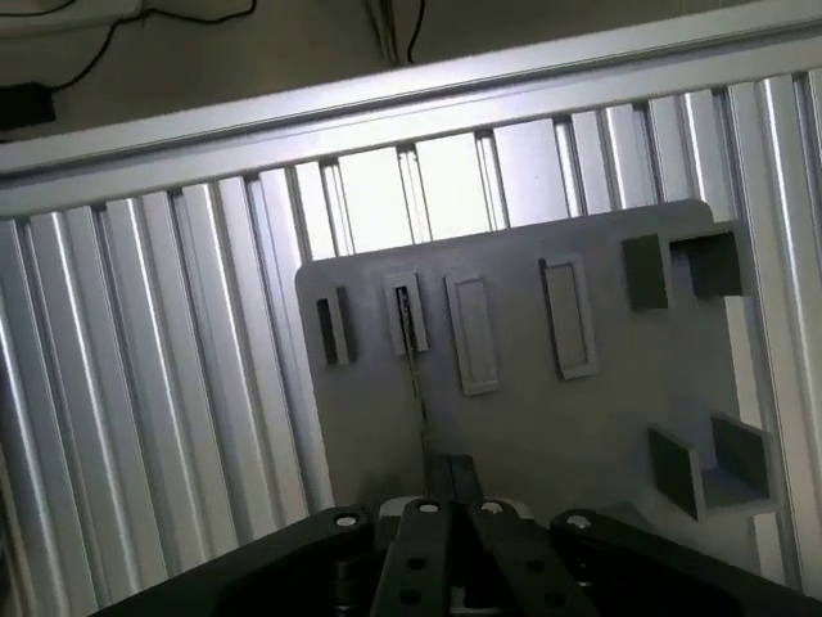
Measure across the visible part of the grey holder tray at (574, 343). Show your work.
Actual span ≈ 20.6 cm
Opposite edges: (324, 435), (734, 383)
Apparent span = √((734 − 324)² + (435 − 383)²) = 413 px
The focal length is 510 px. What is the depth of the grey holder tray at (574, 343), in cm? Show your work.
Depth = focal length × actual span / apparent span = 510 × 20.6 / 413 = 25.4 cm
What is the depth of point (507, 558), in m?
0.086
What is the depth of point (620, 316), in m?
0.248
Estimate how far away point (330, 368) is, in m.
0.251
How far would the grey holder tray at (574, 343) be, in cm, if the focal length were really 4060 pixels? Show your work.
Depth = focal length × actual span / apparent span = 4060 × 20.6 / 413 = 202.5 cm
